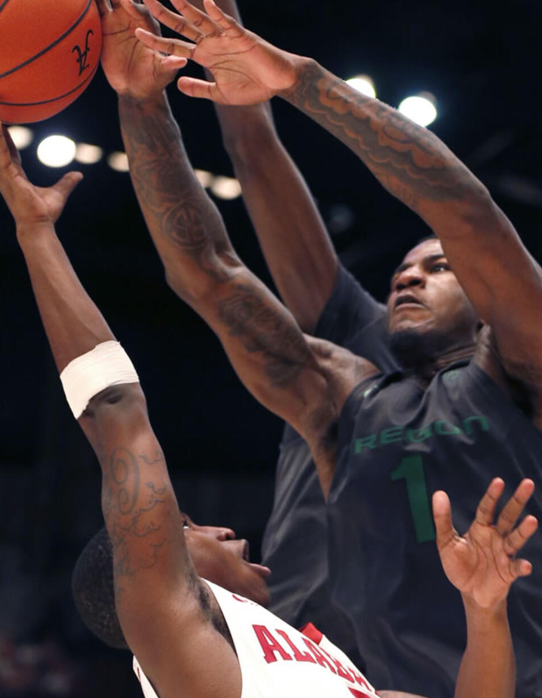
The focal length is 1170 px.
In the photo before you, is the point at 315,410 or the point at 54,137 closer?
the point at 315,410

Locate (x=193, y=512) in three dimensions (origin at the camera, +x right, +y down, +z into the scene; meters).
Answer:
(-0.75, 1.58, 11.25)

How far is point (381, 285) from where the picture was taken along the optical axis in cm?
919

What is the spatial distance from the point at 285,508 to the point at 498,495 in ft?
4.76

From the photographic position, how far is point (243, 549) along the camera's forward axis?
2.37 metres

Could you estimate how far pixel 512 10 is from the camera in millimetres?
5446

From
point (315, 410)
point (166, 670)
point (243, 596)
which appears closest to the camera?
point (166, 670)

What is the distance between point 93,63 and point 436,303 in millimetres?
1060

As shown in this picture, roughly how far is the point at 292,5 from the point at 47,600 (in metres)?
6.36

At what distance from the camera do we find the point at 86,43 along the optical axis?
2.70 meters

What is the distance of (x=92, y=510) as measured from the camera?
1082 cm

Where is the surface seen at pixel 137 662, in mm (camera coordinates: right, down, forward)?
(-217, 508, 1888)

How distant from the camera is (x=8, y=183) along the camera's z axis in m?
2.17

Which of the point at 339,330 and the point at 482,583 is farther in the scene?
the point at 339,330

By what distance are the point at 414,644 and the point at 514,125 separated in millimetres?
4596

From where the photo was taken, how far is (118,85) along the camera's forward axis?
2.98m

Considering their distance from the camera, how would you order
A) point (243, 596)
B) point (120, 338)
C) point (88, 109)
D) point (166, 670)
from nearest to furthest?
point (166, 670), point (243, 596), point (88, 109), point (120, 338)

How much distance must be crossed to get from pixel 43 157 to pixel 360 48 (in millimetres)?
2242

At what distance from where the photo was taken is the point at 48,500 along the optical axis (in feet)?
34.5

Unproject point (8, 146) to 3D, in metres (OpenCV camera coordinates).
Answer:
(-0.50, -0.39, 2.24)

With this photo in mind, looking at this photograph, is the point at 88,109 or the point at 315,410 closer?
the point at 315,410

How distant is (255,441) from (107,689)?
269cm

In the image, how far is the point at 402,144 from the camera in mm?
2656
